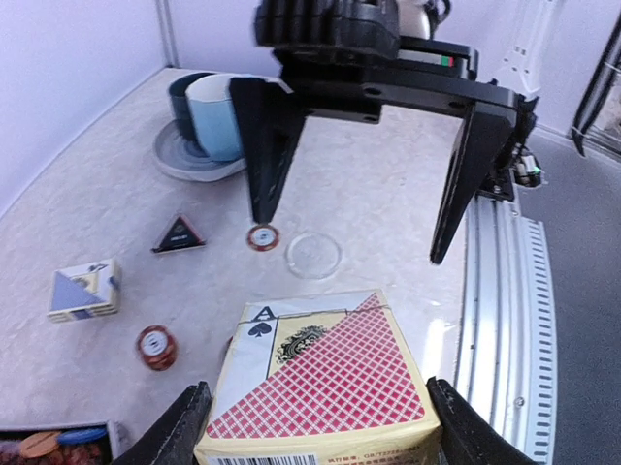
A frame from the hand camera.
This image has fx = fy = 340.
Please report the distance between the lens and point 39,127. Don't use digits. four hundred seventy-nine millimetres
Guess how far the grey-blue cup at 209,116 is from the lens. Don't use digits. four hundred ten millimetres
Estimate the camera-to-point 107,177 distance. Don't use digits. four hundred seventy-eight millimetres
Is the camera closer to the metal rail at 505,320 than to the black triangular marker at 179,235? yes
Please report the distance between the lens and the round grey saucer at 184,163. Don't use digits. four hundred eighty millimetres
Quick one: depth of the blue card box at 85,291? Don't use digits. three hundred twenty-eight millimetres
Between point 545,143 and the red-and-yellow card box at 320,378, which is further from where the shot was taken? point 545,143
